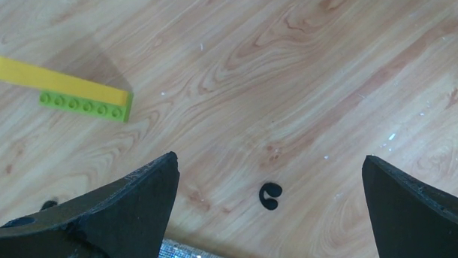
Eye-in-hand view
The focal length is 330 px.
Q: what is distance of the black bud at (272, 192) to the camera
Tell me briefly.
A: Estimated at 0.326 m.
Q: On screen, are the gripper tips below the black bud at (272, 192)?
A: No.
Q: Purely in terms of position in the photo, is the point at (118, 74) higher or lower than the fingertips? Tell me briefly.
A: The point at (118, 74) is higher in the photo.
